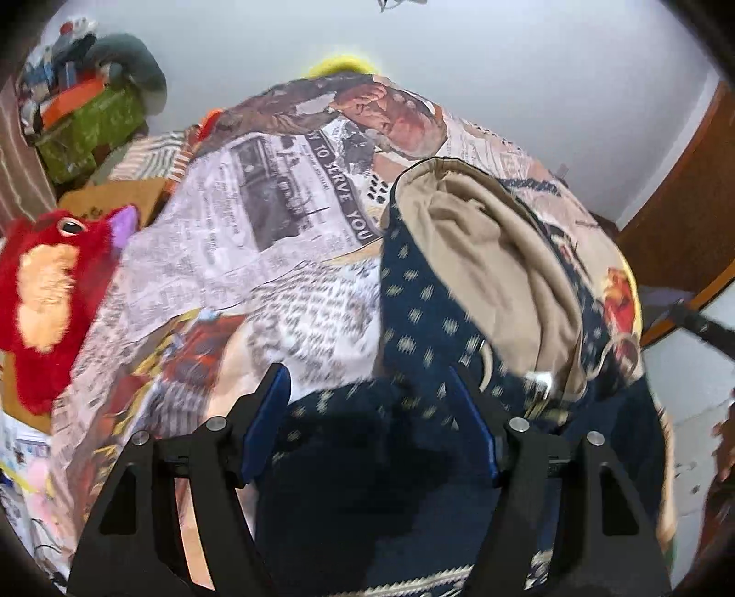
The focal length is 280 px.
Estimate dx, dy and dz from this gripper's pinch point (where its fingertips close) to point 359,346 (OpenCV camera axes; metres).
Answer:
(-0.006, 0.004, 0.085)

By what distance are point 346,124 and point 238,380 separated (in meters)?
0.36

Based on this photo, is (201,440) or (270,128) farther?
(270,128)

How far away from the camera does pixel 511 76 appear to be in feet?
2.77

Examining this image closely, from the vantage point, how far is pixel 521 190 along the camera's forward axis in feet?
1.26

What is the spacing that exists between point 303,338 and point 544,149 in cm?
160.7

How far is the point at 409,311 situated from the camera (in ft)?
0.67

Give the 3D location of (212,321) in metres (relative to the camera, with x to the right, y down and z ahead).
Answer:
(-0.140, 0.024, 0.227)

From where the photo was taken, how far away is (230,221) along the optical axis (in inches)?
11.27

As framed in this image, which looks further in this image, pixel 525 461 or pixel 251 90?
pixel 251 90

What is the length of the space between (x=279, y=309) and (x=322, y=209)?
146mm

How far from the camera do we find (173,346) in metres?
0.20

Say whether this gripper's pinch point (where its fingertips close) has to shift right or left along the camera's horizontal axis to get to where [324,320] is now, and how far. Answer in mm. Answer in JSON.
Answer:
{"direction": "left", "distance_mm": 35}

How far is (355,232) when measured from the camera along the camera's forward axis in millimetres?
316

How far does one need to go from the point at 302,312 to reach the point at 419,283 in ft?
0.32

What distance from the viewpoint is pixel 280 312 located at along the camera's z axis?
0.22 meters

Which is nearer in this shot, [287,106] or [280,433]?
[280,433]

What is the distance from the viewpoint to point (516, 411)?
19.1cm

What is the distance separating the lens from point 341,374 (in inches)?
8.36

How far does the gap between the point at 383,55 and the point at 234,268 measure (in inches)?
43.52

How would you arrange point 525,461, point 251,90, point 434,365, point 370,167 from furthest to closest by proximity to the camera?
1. point 251,90
2. point 370,167
3. point 434,365
4. point 525,461

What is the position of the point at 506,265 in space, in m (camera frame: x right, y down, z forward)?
(0.126, -0.027, 0.233)

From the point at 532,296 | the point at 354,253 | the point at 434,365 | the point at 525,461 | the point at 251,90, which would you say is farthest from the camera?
the point at 251,90

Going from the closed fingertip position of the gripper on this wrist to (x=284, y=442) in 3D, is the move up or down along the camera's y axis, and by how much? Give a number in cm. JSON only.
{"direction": "down", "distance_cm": 8.4}

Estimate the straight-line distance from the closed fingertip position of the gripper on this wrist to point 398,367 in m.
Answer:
0.06

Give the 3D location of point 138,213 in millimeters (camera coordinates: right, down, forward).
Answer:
(-404, -145, 362)

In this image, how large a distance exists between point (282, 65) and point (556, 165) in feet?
4.93
